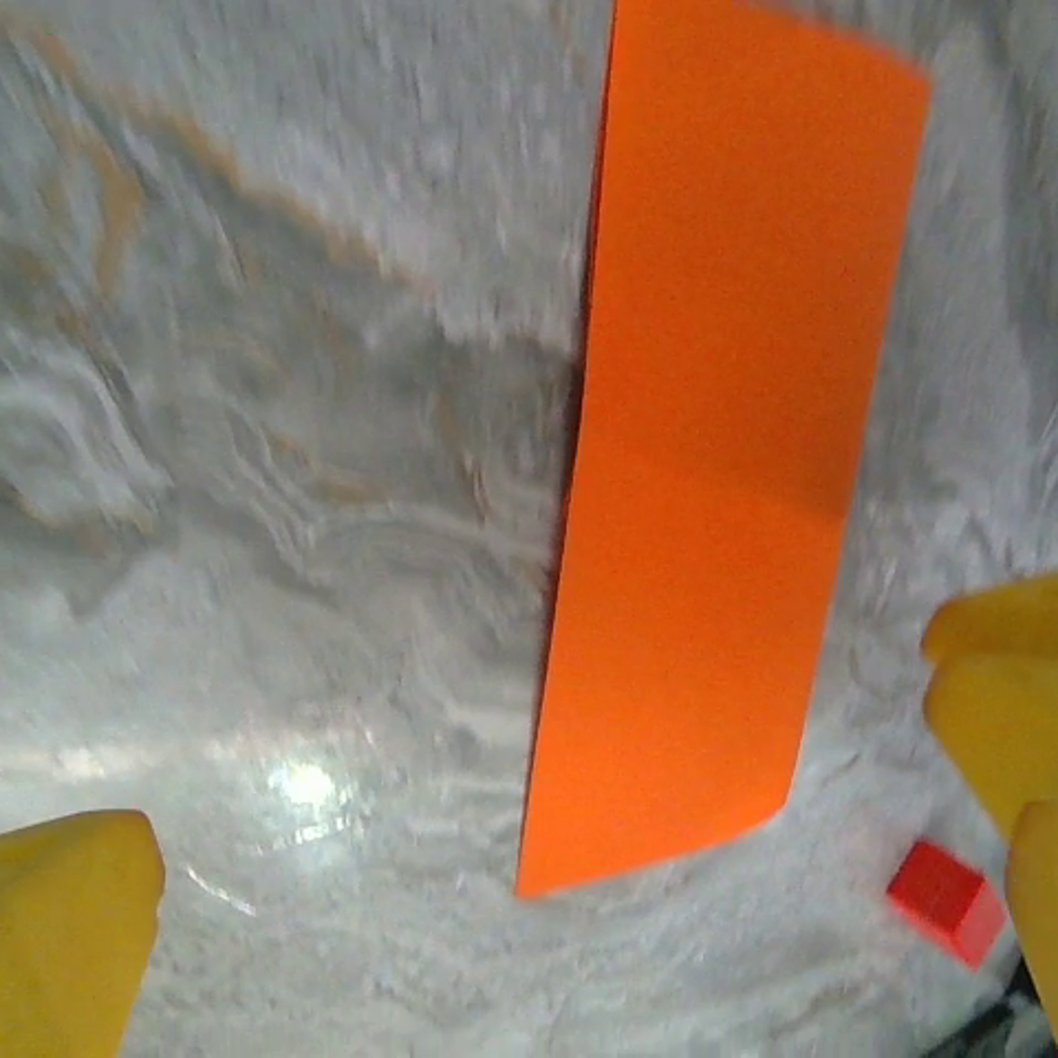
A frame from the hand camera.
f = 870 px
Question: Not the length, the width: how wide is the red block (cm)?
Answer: 3.2

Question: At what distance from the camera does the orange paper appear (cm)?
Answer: 18.1

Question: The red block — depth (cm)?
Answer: 34.8

